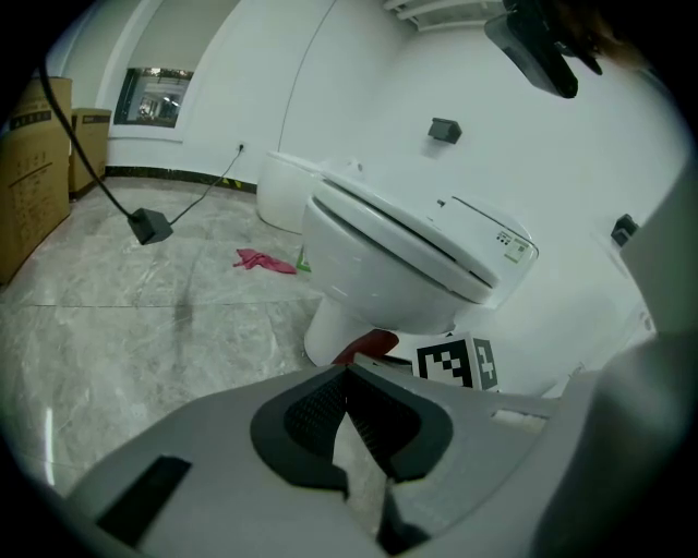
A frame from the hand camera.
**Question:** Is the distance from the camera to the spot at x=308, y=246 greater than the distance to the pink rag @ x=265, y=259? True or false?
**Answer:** False.

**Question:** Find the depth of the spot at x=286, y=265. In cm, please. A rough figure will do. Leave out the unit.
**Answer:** 74

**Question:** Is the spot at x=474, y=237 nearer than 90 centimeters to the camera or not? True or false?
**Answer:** True.

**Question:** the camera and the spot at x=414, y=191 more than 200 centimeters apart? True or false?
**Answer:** False.

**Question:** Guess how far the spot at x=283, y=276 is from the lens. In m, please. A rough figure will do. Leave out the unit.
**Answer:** 0.69

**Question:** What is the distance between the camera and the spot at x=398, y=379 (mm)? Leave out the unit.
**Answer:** 84

